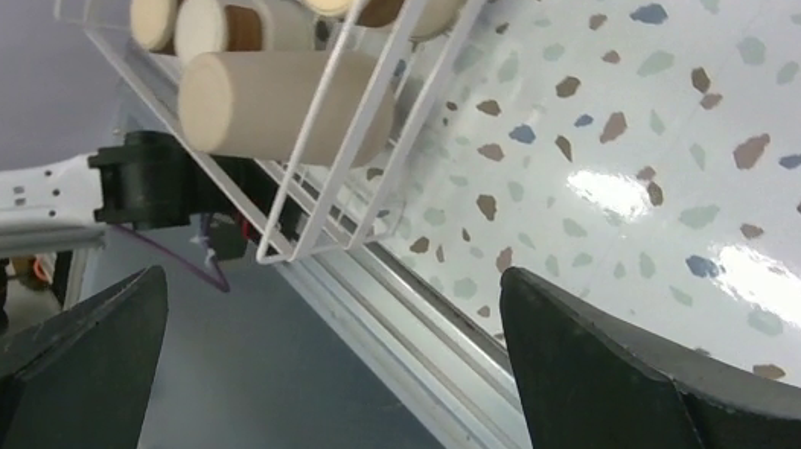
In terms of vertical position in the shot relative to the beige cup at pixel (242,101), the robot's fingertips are further down.
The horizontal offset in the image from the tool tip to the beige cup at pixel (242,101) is 5.4 cm left.
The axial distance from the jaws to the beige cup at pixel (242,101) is 18.6 cm.
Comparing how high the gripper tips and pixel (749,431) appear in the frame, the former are higher.
